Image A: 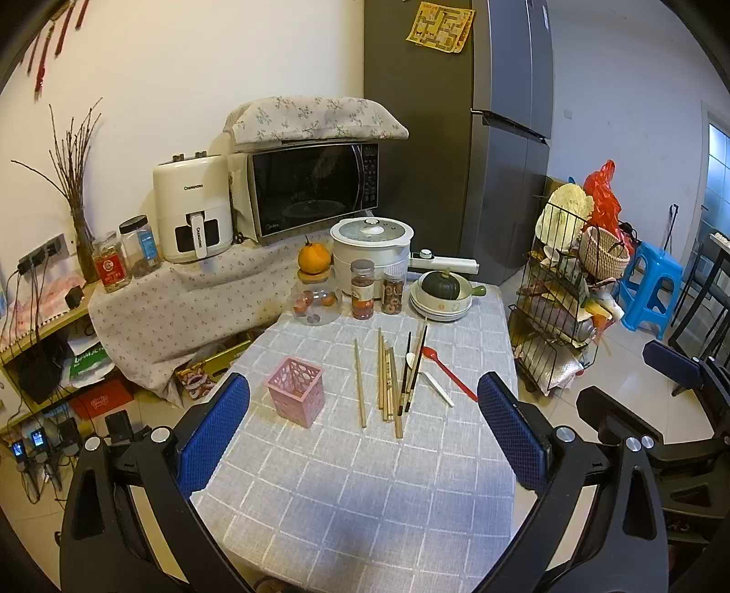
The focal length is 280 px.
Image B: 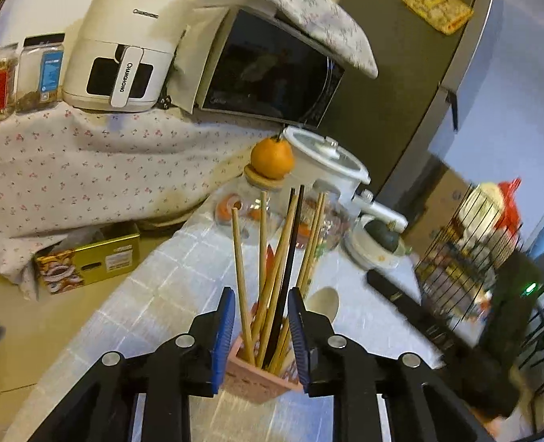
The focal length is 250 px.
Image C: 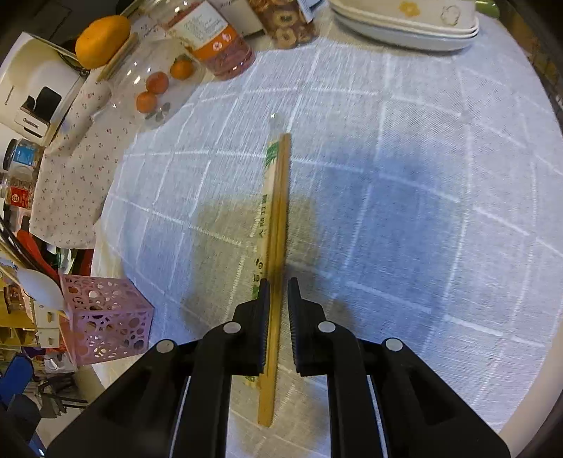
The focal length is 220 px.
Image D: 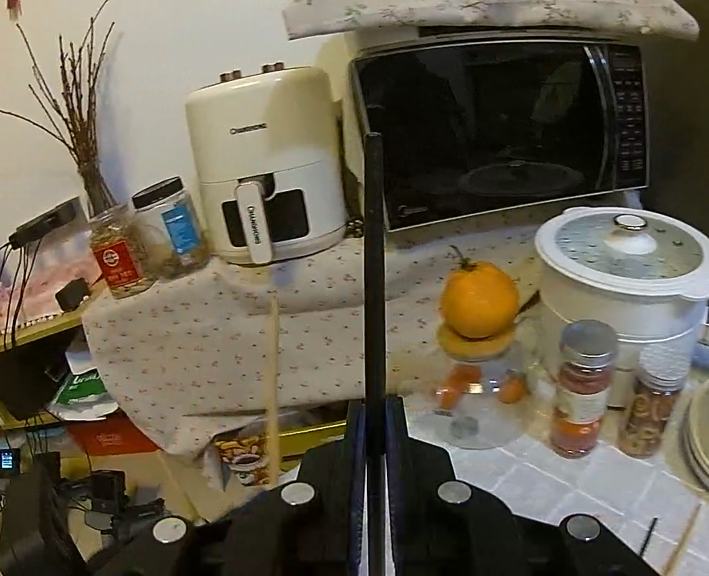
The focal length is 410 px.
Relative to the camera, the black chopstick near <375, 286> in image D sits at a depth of 124 mm.
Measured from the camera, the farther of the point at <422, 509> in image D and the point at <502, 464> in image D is the point at <502, 464> in image D.
